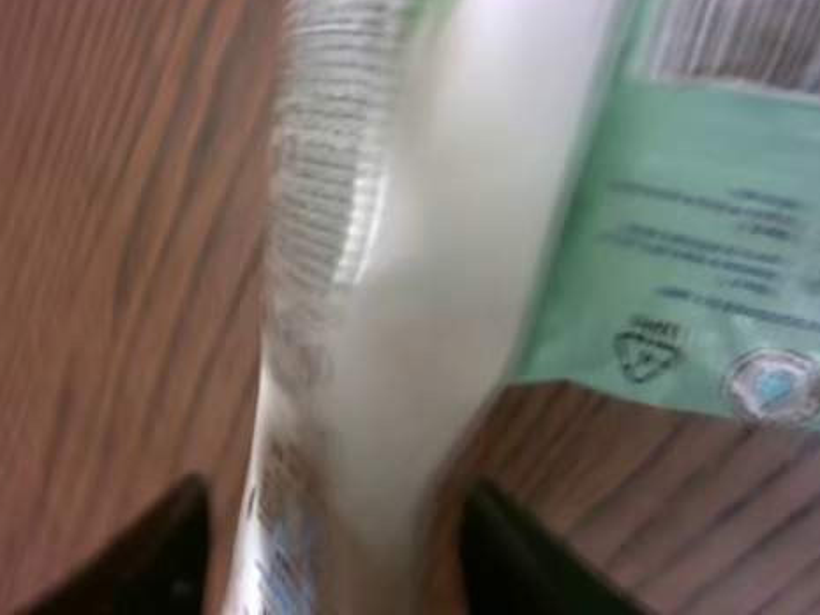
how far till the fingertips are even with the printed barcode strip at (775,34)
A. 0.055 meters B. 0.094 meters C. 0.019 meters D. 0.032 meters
D. 0.032 meters
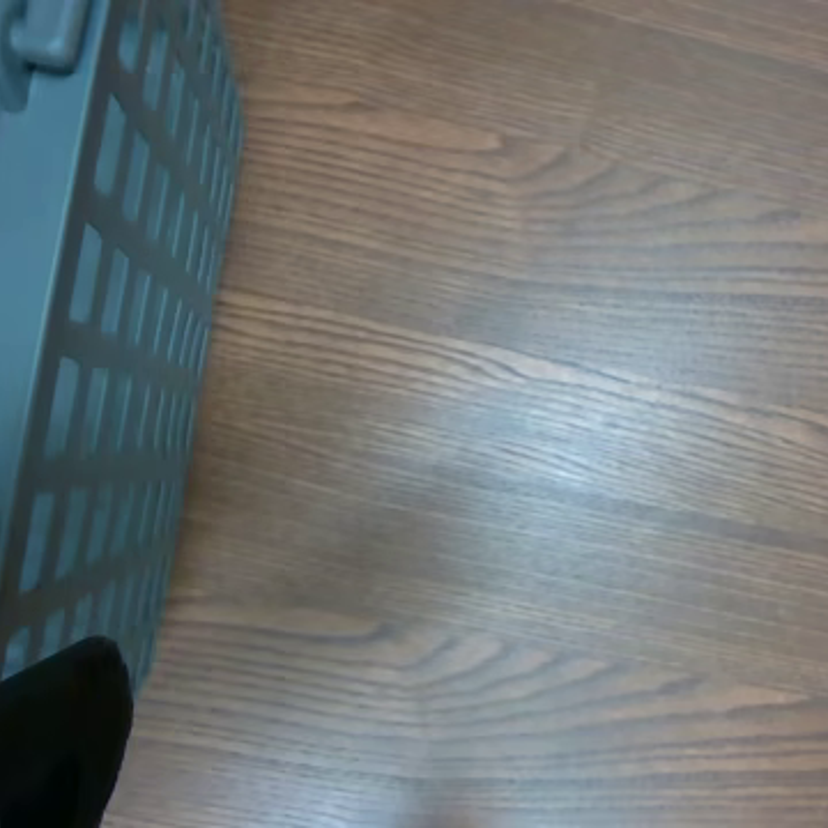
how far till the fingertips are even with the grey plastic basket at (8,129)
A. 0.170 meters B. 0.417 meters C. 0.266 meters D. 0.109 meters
D. 0.109 meters
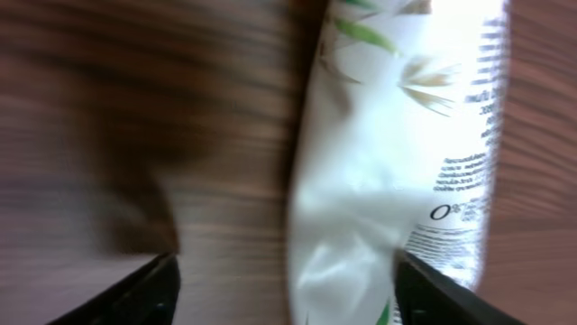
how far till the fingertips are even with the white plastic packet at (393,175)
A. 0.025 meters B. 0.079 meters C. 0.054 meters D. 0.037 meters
A. 0.025 meters
